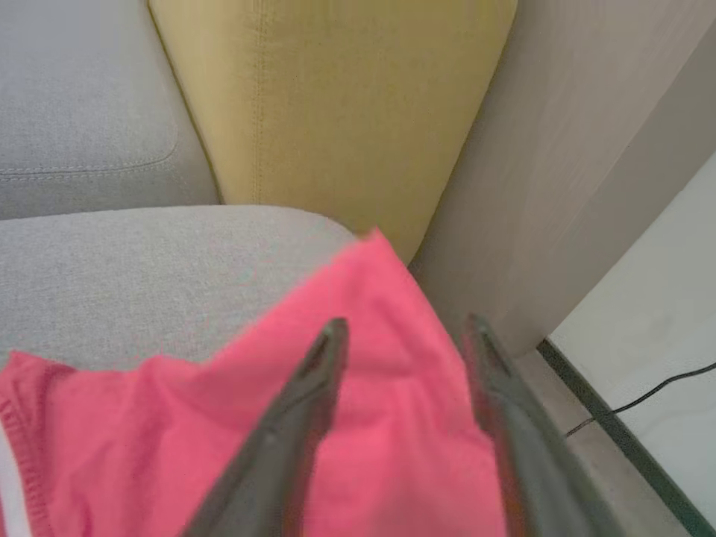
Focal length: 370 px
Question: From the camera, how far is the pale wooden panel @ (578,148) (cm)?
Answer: 38.7 cm.

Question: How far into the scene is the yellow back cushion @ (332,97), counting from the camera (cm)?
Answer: 38.1 cm.

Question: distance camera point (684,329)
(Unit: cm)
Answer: 47.7 cm.

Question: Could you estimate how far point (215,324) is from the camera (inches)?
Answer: 9.3 in.

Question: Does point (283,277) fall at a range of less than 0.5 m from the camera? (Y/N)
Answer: Y.

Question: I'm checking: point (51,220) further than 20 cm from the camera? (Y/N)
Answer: Y.

